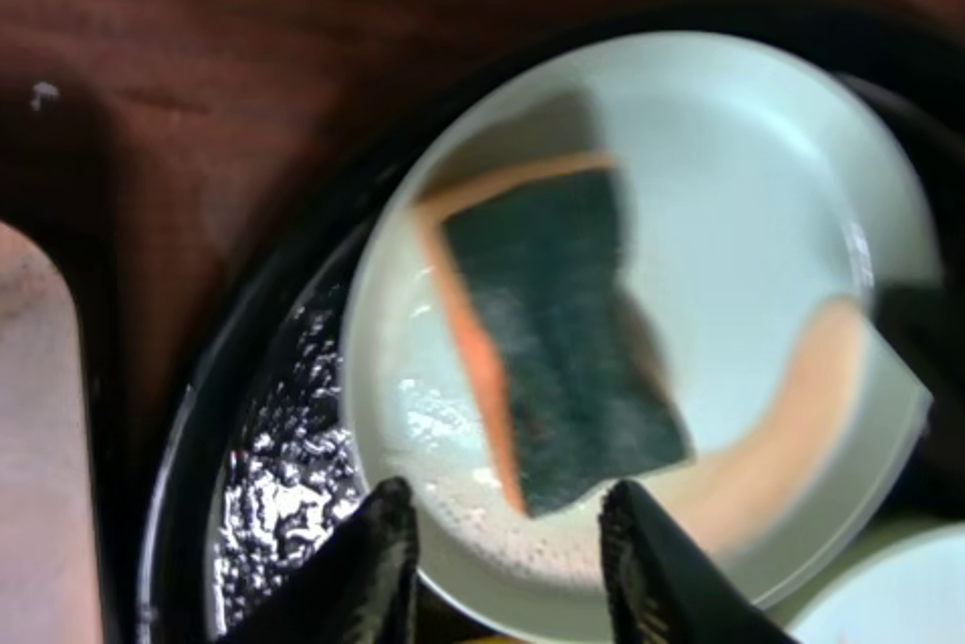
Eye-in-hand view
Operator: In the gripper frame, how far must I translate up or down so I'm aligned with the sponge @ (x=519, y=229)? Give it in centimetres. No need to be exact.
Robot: Up 1 centimetre
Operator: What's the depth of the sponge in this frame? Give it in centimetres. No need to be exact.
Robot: 17 centimetres
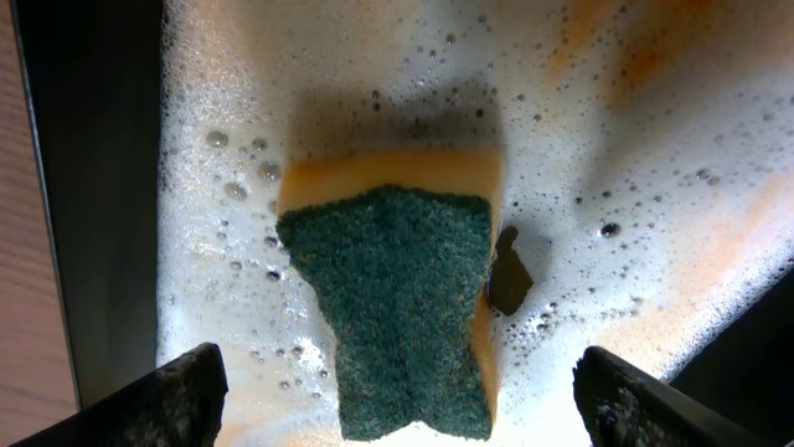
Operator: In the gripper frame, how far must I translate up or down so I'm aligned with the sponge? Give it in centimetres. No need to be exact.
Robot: Up 4 centimetres
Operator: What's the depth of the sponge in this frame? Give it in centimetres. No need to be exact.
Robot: 9 centimetres
